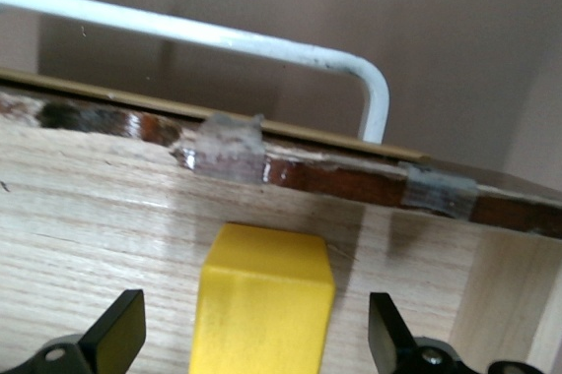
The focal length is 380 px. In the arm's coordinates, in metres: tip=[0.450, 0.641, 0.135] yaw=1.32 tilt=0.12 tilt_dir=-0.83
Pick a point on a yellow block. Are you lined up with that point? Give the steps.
Yellow block: at (262, 309)
Spot straight below the gripper: (260, 301)
Offset right in the picture ≈ 0.004 m
Offset up in the picture ≈ 0.012 m, ignoring height (the point only appears below the landing spot because of the viewpoint)
Picture right, in the arm's axes = (cos(yaw), sin(yaw)) = (cos(1.32), sin(1.32)) = (0.248, 0.969)
Picture up, in the arm's axes = (-sin(yaw), cos(yaw)) = (-0.969, 0.248)
Move = offset right × picture right + offset up × picture up = 0.004 × (0.248, 0.969) + 0.012 × (-0.969, 0.248) = (-0.011, 0.007) m
Target = tip + move = (0.450, 0.641) + (-0.011, 0.007) = (0.439, 0.648) m
Length of the move = √((-0.011)² + 0.007²) = 0.013 m
Lined up (within 0.02 m)? 0.013 < 0.02, so yes
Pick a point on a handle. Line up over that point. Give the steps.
Handle: at (262, 43)
Spot straight below the gripper: (260, 301)
Offset right in the picture ≈ 0.005 m
Offset up in the picture ≈ 0.106 m
Picture right, in the arm's axes = (cos(yaw), sin(yaw)) = (cos(1.32), sin(1.32)) = (0.248, 0.969)
Picture up, in the arm's axes = (-sin(yaw), cos(yaw)) = (-0.969, 0.248)
Move = offset right × picture right + offset up × picture up = 0.005 × (0.248, 0.969) + 0.106 × (-0.969, 0.248) = (-0.101, 0.031) m
Target = tip + move = (0.450, 0.641) + (-0.101, 0.031) = (0.349, 0.672) m
Length of the move = √((-0.101)² + 0.031²) = 0.106 m
Lined up before the move (within 0.02 m)? 0.106 ≥ 0.02, so no
